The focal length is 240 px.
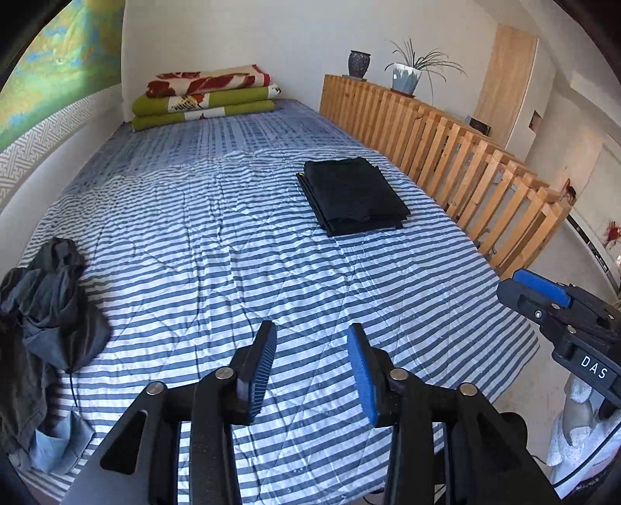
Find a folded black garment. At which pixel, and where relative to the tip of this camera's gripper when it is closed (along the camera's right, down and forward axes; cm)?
[354,196], offset (10.0, -19.0, 40.1)

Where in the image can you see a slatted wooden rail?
[446,155]

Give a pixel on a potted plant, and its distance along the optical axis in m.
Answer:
[407,75], 0.732 m

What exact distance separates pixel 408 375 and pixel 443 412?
0.069 ft

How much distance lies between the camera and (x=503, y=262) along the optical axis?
1.680ft

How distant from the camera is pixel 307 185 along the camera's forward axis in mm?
580

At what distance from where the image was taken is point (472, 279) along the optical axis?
479 mm

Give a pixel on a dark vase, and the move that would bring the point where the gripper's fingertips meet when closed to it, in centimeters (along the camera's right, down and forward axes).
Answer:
[358,64], offset (26.1, -114.0, 83.4)

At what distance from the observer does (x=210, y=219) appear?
49.5 centimetres

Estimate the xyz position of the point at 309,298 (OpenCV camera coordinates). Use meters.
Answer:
(-0.004, 0.058, 0.400)

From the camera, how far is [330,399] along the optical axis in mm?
295

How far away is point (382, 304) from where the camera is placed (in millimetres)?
408

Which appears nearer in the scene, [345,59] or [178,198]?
[178,198]

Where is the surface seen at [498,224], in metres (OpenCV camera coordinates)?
(0.513, -0.108, 0.505)

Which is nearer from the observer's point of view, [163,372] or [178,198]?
[163,372]

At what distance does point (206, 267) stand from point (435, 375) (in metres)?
0.44

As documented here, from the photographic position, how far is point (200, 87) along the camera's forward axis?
946mm

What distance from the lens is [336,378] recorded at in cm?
31.6

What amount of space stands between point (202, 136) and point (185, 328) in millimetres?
924

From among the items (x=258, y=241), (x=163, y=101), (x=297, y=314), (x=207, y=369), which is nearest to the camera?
(x=207, y=369)

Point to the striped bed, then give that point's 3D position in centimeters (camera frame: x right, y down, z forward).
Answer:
(217, 248), at (-18.7, -3.1, 44.7)

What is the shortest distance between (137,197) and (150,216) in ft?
0.42
